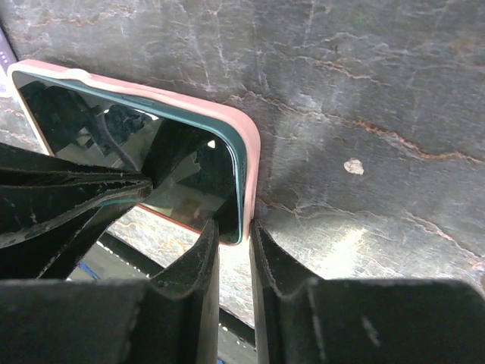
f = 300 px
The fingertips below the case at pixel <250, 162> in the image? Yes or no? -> yes
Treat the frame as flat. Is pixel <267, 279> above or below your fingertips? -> below
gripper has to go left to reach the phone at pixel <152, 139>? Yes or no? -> yes
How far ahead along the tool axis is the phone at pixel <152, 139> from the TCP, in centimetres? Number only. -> 2.2
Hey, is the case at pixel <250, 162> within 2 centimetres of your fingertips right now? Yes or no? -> no
